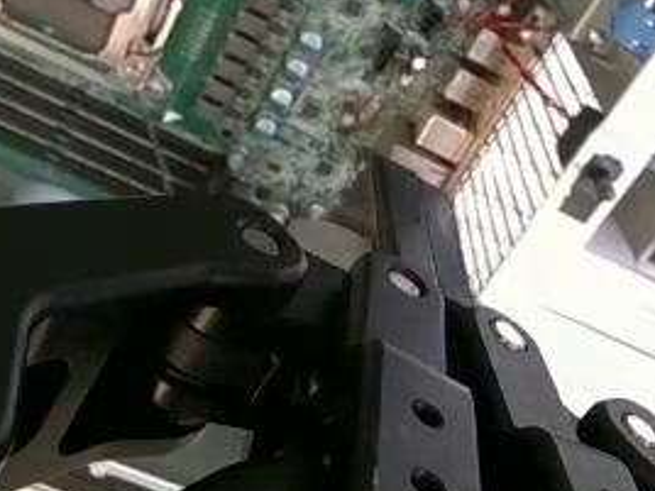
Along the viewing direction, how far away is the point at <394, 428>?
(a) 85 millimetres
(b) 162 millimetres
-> a
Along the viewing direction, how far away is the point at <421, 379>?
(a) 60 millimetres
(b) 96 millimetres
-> b
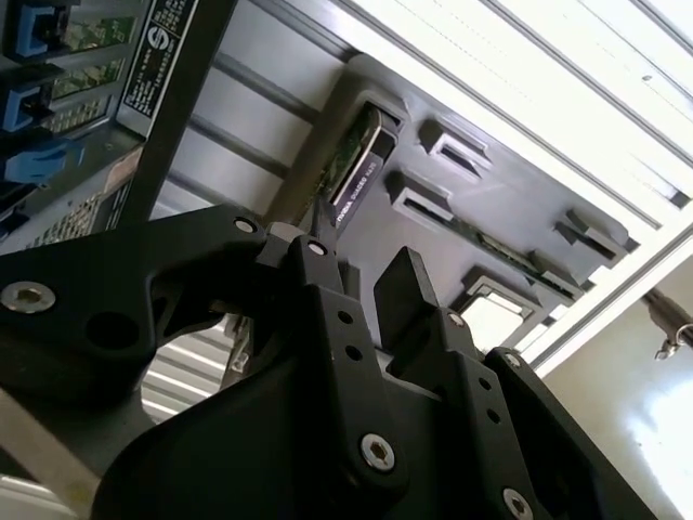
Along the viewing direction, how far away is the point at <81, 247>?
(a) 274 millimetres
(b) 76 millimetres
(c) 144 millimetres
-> b
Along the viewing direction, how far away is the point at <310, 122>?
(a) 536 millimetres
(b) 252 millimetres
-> b
